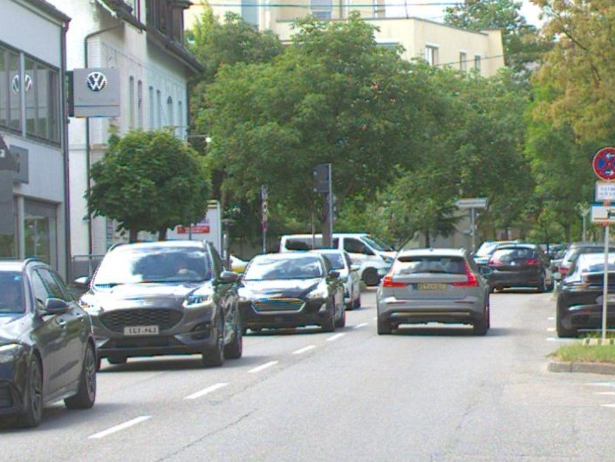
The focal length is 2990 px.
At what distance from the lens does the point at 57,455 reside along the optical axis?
21210mm

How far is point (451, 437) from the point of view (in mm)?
23287

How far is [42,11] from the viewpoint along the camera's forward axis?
68098mm

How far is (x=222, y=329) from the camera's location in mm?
37747

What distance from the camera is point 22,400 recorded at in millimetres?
25551
